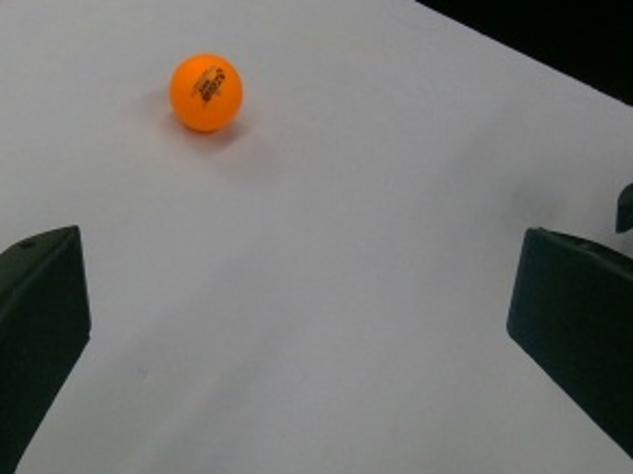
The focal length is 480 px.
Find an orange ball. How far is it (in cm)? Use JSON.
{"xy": [206, 86], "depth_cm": 24.1}
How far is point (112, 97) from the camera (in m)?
0.273
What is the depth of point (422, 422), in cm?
19.1
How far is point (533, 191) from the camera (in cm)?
28.9
